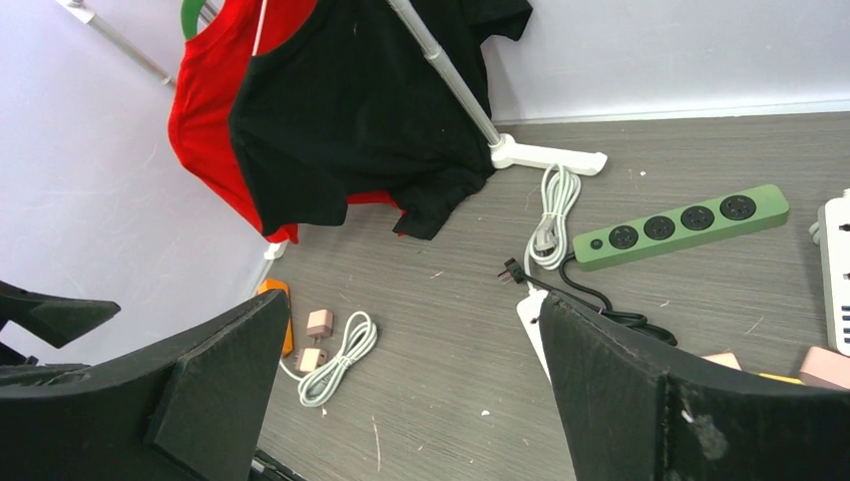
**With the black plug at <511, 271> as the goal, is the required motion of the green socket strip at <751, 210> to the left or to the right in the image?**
Left.

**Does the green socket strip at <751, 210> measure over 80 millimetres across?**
No.

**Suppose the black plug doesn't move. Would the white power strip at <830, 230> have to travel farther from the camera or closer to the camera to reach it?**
Farther.

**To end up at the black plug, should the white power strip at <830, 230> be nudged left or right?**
Left.

